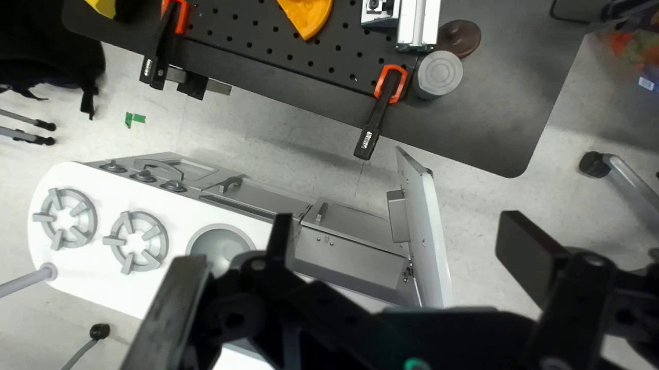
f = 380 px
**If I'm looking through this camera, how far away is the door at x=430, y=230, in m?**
about 0.339 metres

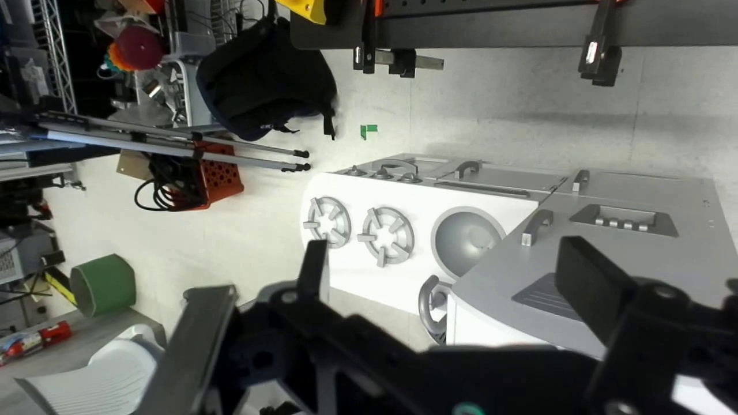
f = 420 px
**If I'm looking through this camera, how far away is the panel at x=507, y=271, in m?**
about 0.508 metres

